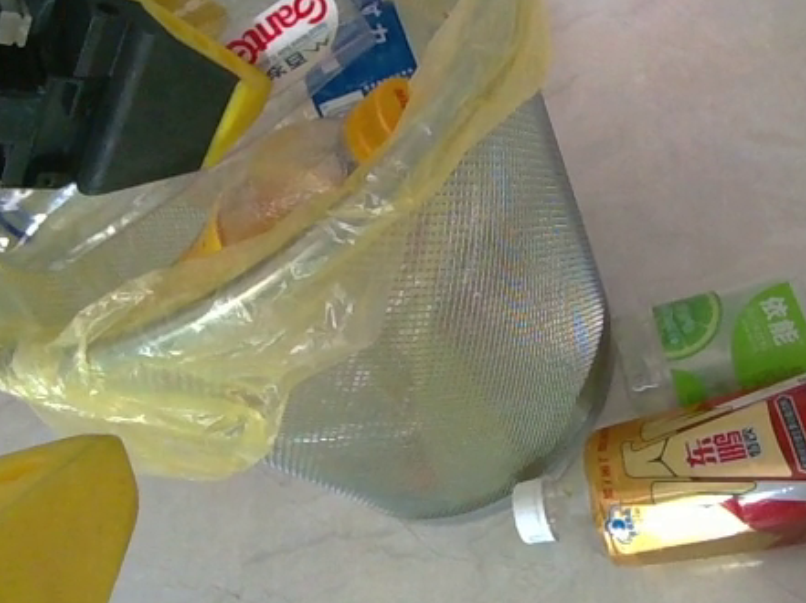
If a gradient fades the image to black at its top edge, which of the green-labelled bottle seen at (x=761, y=335) or the red-and-gold bottle seen at (x=741, y=463) would be dimmed more?
The green-labelled bottle.

If the photo were rotated a quarter turn clockwise, would the red-and-gold bottle seen at (x=741, y=463) end up nearer the bottom or top?
Bottom.

In the camera image, does the green-labelled bottle seen at (x=761, y=335) fail to be on the gripper's left?
Yes.

